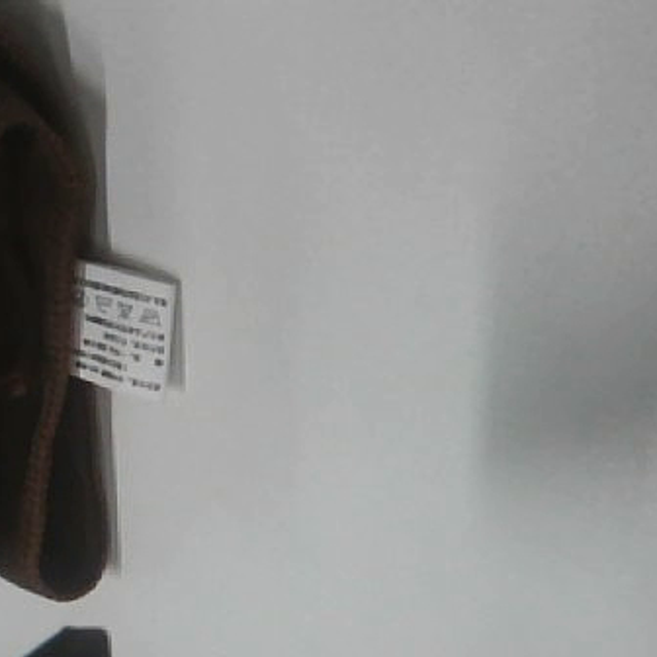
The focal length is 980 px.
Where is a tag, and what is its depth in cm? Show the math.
Position in the image: (124, 327)
Edge pixels: (115, 388), (128, 271)
Apparent size = √((128 - 115)² + (388 - 271)²) = 118 px
Actual size ≈ 2.6 cm
Depth = focal length × actual size / apparent size = 980 × 2.6 / 118 = 21.6 cm
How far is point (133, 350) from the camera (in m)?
0.204
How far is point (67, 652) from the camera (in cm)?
10.7
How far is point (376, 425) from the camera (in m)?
0.182
